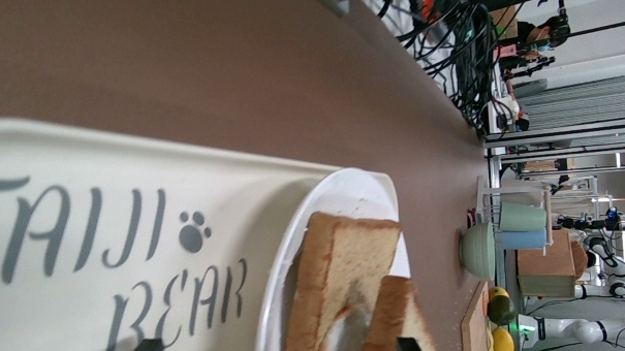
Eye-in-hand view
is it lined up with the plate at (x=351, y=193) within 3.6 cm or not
no
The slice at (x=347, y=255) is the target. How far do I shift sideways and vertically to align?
right by 3.5 cm, up by 2.0 cm
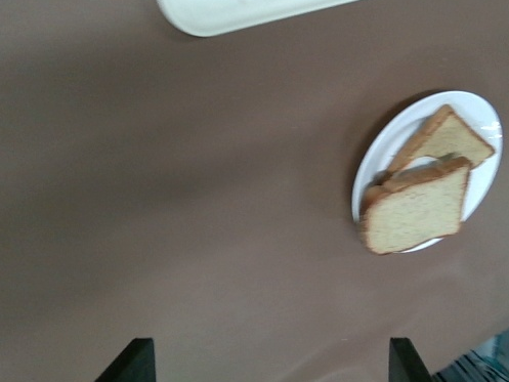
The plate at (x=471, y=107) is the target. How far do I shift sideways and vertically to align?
right by 21.7 cm, up by 14.1 cm
